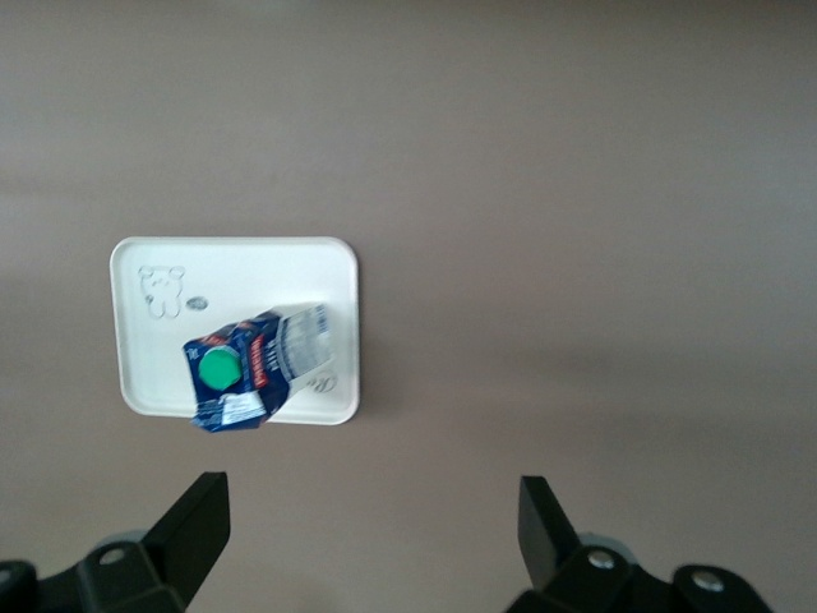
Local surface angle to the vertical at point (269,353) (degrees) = 1
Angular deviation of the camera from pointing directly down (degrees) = 12
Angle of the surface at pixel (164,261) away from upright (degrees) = 90
